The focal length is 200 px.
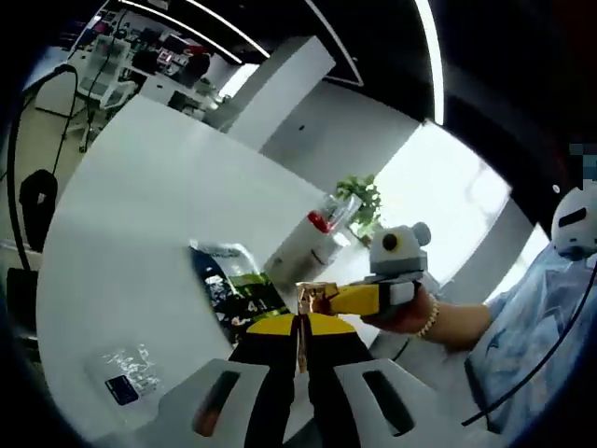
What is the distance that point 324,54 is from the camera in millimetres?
2319

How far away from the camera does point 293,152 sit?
3.376m

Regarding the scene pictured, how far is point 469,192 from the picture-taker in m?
1.932

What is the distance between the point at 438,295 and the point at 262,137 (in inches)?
135.77

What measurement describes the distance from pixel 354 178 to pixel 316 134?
7.177 ft

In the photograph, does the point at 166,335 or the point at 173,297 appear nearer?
the point at 166,335

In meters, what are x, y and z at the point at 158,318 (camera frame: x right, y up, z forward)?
(-0.135, -0.089, 0.133)

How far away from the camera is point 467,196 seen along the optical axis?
1.947 m

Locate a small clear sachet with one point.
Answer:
(125, 378)

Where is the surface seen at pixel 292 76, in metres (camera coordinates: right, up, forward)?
(-0.143, 2.243, 2.386)

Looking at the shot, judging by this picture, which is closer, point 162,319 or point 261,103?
point 162,319

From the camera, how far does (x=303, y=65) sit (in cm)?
233.3

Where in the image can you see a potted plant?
(359, 191)

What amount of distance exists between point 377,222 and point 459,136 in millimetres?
2424

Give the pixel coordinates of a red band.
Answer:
(318, 221)

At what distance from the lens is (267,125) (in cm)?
279.9

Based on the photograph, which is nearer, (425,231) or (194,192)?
(425,231)

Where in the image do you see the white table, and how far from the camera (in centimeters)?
[140,233], 18.4 centimeters

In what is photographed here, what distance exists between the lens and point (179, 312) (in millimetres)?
157

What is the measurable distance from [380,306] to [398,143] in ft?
9.936

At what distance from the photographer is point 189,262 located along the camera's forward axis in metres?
0.218
